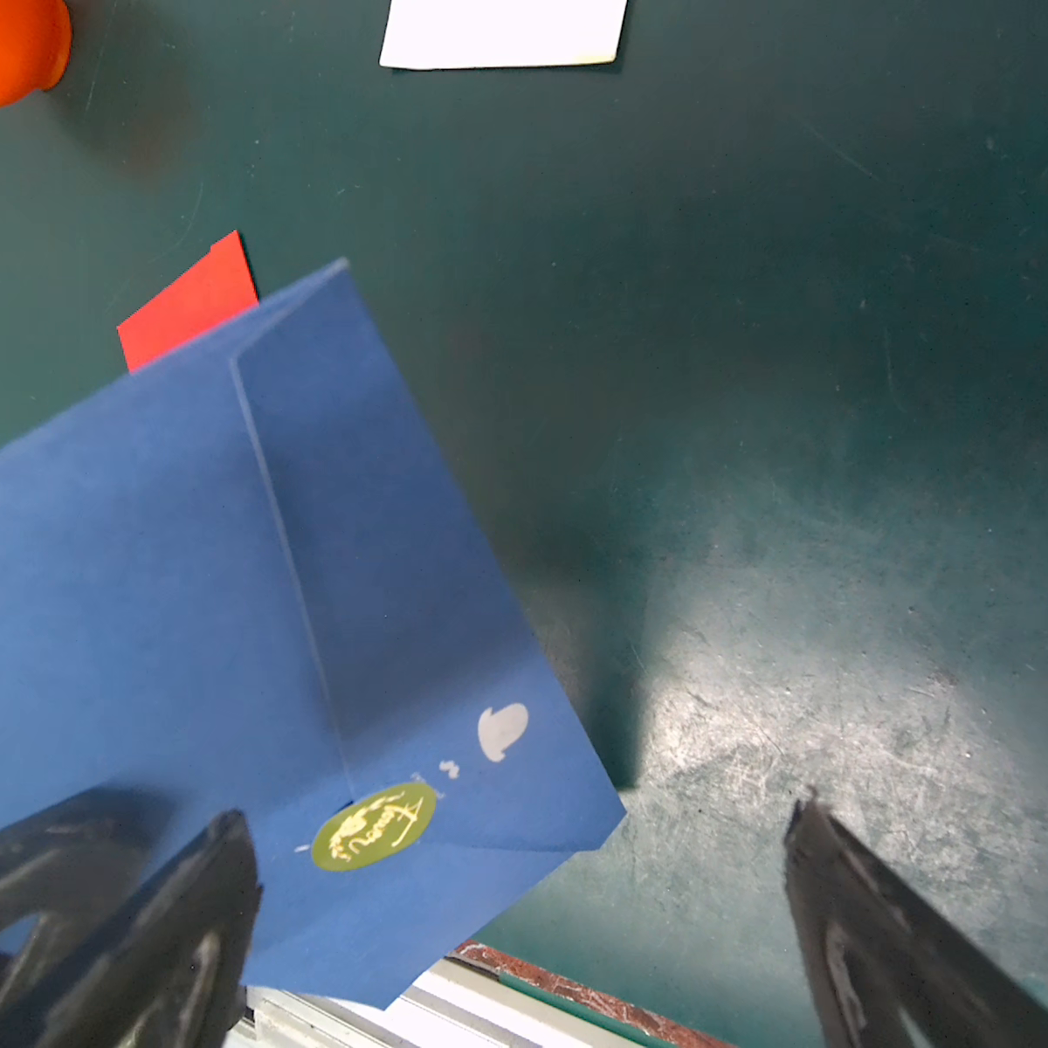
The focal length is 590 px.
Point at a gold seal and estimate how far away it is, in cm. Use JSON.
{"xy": [375, 829], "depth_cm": 14.1}
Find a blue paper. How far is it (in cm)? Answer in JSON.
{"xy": [65, 634], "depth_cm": 8.0}
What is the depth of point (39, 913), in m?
0.095
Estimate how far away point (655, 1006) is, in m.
0.240
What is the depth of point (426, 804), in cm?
14.8
